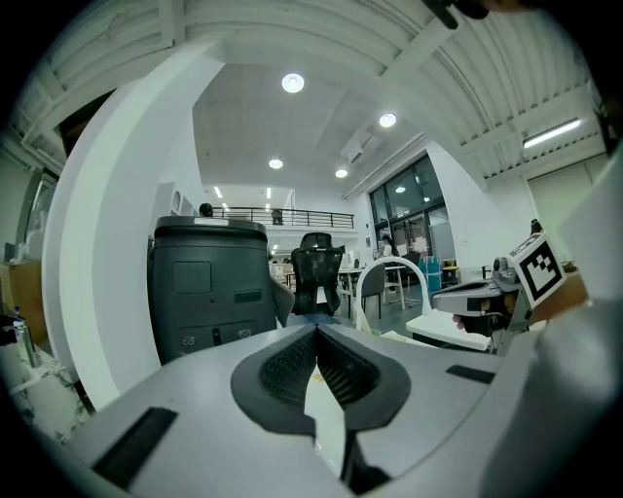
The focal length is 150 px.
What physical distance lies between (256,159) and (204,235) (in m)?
6.082

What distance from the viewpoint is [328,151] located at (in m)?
5.221

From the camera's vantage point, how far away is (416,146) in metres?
3.932

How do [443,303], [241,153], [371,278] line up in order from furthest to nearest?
[241,153] → [371,278] → [443,303]

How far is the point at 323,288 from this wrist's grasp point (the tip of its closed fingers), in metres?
1.351

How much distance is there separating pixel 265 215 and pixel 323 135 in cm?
401.7

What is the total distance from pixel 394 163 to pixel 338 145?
240.3 centimetres

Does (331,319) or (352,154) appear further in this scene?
(352,154)

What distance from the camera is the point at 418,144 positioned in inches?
150.91

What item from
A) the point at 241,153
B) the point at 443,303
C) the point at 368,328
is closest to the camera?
the point at 443,303

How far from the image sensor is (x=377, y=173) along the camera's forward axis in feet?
18.934

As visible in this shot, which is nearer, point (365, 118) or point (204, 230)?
point (204, 230)

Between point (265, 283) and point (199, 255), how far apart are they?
318mm

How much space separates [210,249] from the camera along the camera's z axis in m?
0.532

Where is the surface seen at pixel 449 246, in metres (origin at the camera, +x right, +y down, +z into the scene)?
(4.204, -0.140, 3.589)

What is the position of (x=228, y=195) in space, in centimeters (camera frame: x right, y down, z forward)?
(-369.8, -240.2, 564.1)

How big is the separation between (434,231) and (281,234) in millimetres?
5848

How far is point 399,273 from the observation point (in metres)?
2.382

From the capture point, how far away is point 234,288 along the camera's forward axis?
563 millimetres

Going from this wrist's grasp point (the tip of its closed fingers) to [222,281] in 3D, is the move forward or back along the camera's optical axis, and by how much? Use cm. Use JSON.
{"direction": "forward", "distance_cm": 43.0}

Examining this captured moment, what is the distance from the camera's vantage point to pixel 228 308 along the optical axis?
20.99 inches

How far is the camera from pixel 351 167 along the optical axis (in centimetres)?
620.4

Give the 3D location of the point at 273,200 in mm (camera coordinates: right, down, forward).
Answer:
(-1880, -2348, 6506)

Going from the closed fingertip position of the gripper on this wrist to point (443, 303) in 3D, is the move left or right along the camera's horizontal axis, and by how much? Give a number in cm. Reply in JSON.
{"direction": "right", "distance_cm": 19.0}

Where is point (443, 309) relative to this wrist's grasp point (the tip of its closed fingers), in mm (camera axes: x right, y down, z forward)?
(192, 37, 63)

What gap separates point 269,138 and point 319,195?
3568 mm

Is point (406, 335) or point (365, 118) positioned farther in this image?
point (365, 118)
